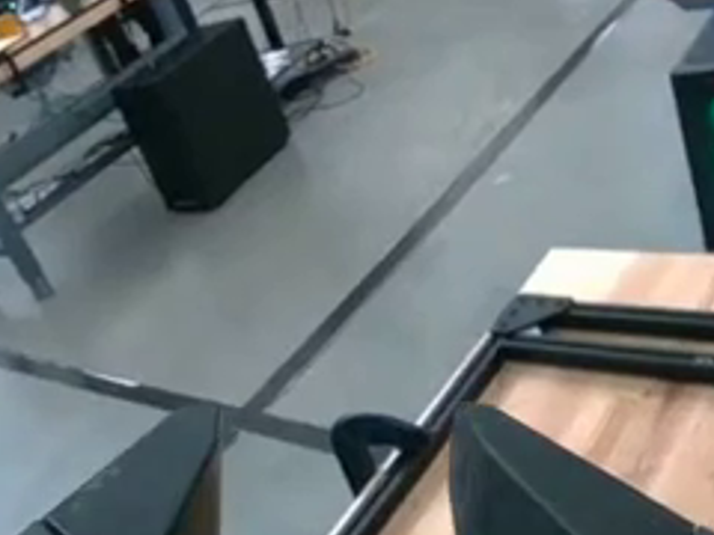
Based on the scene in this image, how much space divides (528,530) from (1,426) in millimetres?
2905

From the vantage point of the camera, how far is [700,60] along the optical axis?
2.159 metres

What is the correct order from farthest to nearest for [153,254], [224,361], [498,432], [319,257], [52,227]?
1. [52,227]
2. [153,254]
3. [319,257]
4. [224,361]
5. [498,432]

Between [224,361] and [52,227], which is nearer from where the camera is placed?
[224,361]

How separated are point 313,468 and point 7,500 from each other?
878mm

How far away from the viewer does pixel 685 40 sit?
11.289 ft

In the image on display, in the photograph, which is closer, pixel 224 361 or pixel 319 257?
pixel 224 361

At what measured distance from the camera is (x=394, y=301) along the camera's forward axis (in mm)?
2621

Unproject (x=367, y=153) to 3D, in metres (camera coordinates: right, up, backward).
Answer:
(0.028, 0.414, -3.522)

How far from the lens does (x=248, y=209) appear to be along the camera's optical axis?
11.360ft

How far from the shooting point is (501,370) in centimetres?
92.3

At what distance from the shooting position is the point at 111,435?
2.532 meters

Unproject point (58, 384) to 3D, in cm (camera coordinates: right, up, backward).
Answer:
(-90.8, -35.6, -284.1)

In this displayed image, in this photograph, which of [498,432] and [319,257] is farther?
[319,257]

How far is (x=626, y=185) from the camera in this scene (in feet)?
9.009

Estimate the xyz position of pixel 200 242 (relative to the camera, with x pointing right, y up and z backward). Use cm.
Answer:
(-55.4, 8.8, -335.4)

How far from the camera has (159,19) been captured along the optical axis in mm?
3646

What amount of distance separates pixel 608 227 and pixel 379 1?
2.886 metres

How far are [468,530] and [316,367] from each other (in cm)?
239.6

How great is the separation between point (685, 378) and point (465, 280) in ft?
5.796

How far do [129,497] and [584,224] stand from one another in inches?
104.16

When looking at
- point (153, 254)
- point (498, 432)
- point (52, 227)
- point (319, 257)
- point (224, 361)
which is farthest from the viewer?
point (52, 227)

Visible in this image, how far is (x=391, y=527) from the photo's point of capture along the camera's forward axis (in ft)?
2.601
